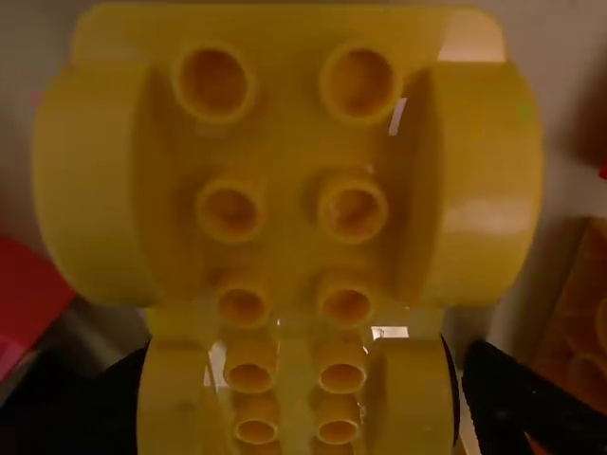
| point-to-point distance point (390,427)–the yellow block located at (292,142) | 5.1 centimetres. |
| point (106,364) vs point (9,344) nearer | Point (9,344). |
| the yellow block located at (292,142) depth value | 5.3 centimetres. |
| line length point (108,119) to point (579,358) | 10.0 centimetres. |
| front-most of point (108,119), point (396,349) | Point (108,119). |
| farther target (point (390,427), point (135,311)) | Point (135,311). |
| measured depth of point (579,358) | 8.0 centimetres. |
